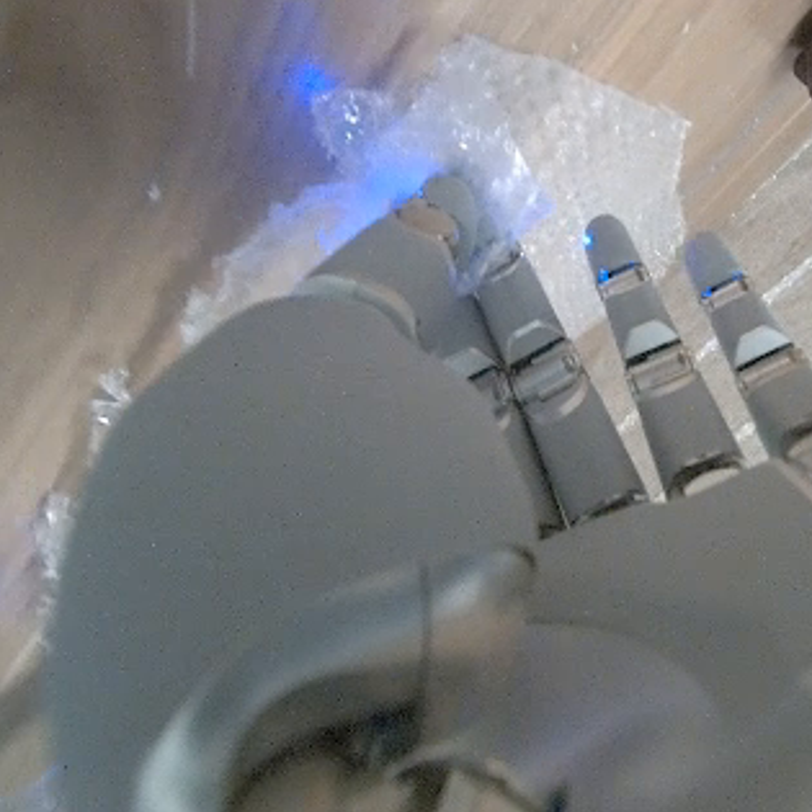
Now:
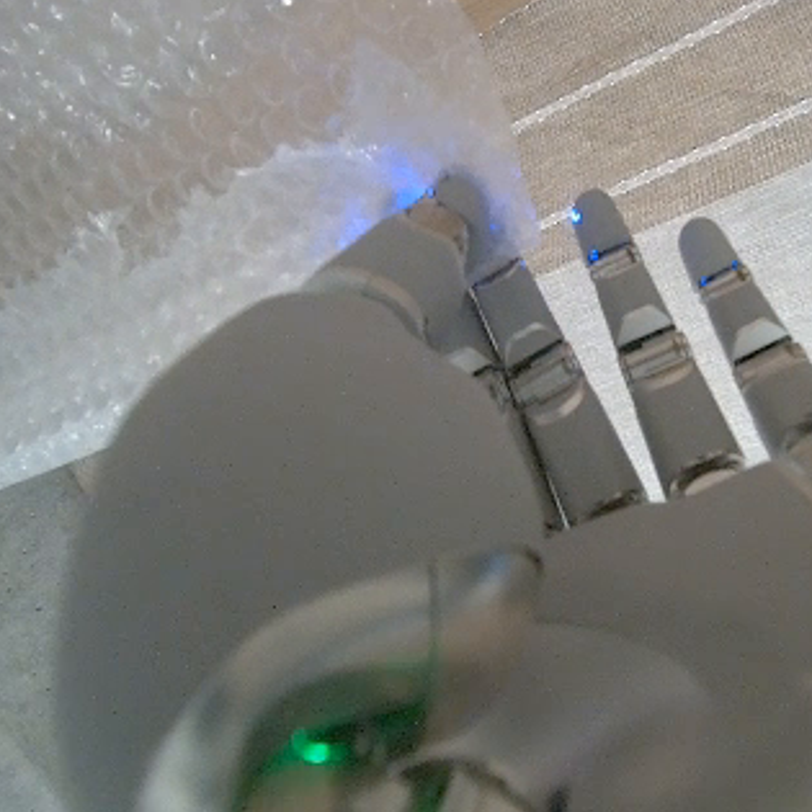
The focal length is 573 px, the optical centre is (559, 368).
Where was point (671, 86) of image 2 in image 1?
out of view
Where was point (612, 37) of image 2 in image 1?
out of view
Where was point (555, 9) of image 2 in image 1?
[760, 206]
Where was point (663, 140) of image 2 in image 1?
out of view
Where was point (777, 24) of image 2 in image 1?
out of view
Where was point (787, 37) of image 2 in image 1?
out of view
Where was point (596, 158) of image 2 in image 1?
out of view
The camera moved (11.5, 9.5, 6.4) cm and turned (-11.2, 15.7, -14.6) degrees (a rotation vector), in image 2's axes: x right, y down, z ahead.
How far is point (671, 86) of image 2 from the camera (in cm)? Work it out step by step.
Match in image 1: out of view, so can't triangulate
Depth by eye ≈ 64.6 cm
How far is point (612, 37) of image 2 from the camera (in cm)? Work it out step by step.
Match in image 1: out of view, so can't triangulate
Depth by eye ≈ 64.4 cm
